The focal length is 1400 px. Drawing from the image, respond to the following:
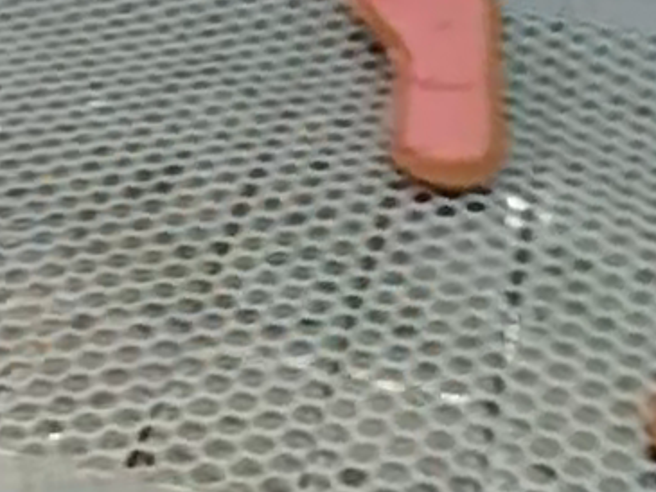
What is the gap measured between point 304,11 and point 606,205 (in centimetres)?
21.1

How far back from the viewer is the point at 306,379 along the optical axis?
565mm

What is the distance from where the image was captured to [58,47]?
0.762 metres

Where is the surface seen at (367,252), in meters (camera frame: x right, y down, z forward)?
(0.017, 0.003, 0.638)

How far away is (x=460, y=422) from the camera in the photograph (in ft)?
1.814

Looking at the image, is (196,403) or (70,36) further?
(70,36)

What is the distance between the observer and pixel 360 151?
703mm

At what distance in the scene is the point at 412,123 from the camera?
0.694 metres

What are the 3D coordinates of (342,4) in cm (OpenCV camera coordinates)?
(0.7, -13.3, 78.8)

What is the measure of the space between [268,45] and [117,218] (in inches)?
6.68

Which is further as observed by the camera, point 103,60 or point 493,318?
point 103,60

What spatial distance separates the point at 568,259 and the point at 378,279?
8.6 cm

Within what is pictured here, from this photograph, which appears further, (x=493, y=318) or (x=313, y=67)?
(x=313, y=67)

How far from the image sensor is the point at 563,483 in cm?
52.9

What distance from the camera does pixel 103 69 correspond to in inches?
29.41

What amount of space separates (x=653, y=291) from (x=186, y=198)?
0.701ft

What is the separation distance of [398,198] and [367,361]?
116 millimetres

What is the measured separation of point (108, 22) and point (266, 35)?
3.52 inches

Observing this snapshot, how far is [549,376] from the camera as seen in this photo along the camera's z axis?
574 millimetres

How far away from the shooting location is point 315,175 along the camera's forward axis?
0.681 m

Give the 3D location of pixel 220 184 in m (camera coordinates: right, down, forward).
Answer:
(-0.052, -0.029, 0.669)
